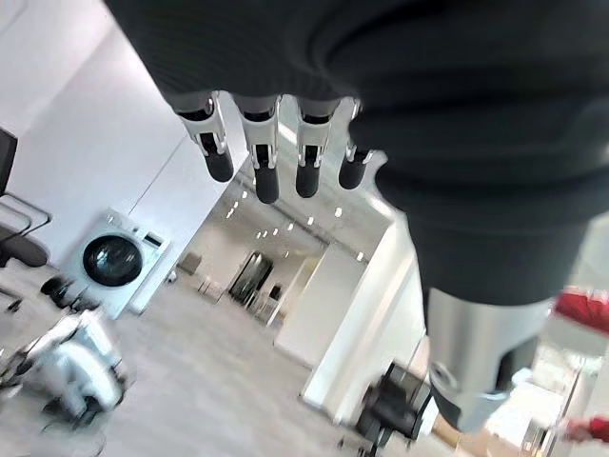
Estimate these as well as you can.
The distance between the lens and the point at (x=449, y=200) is sixty-six millimetres.
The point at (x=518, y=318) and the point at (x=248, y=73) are ninety-four millimetres apart.
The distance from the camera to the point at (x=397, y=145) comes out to sixty-three millimetres.
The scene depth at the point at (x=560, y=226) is sixty-three millimetres.
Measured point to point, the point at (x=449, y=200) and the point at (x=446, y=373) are eighty millimetres apart.
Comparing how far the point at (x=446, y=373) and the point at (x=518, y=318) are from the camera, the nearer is the point at (x=518, y=318).
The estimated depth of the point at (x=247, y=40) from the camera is sixty-two millimetres.
